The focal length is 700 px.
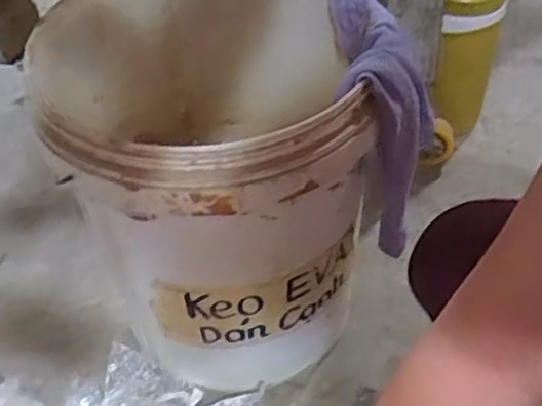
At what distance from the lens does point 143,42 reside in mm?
740

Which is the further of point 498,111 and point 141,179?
point 498,111

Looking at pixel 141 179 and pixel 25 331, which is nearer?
pixel 141 179

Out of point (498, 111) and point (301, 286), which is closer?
point (301, 286)

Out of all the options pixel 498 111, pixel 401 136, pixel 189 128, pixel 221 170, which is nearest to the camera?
pixel 221 170

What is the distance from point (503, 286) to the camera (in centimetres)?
34.7

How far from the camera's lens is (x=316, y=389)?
30.07 inches

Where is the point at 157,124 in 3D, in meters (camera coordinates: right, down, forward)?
(-0.127, -0.088, 0.788)

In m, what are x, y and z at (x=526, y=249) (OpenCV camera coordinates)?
(0.123, 0.023, 0.336)

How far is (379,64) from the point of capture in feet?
1.779

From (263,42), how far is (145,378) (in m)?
0.381

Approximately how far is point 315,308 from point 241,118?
0.810ft

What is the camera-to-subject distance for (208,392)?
2.491ft

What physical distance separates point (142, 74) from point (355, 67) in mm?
298

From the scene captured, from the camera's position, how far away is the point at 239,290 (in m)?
0.621

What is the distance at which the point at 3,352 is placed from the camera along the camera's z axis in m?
0.793

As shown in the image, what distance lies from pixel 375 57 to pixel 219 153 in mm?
150

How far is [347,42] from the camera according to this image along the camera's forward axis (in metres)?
0.668

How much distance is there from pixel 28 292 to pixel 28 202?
15.4cm

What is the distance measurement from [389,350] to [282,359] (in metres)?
0.123

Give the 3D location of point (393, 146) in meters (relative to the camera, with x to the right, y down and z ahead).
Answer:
(0.107, -0.049, 0.610)

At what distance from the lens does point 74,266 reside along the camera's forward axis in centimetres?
89.4

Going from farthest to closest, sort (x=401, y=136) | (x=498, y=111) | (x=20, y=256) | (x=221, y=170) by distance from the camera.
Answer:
(x=498, y=111), (x=20, y=256), (x=401, y=136), (x=221, y=170)
